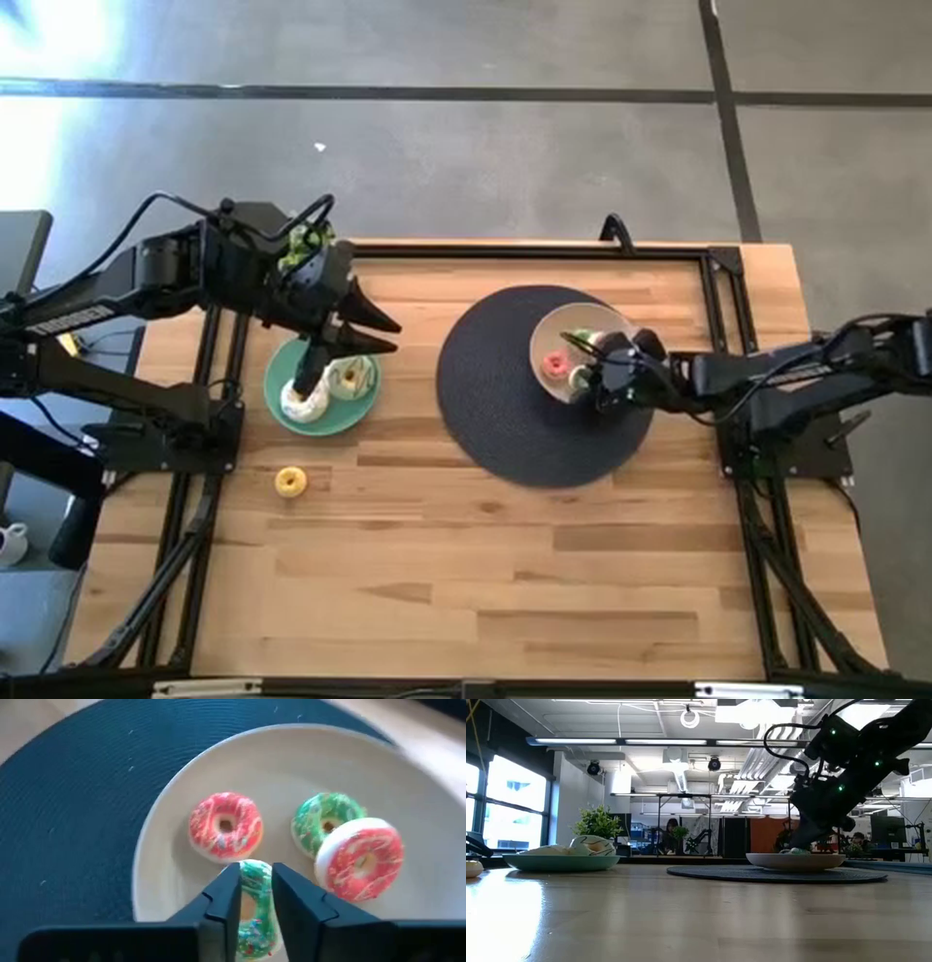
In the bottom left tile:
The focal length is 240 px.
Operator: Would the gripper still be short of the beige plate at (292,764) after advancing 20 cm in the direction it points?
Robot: no
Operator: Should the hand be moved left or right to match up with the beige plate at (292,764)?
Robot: right
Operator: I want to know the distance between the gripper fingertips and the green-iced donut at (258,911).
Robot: approximately 2.1 cm
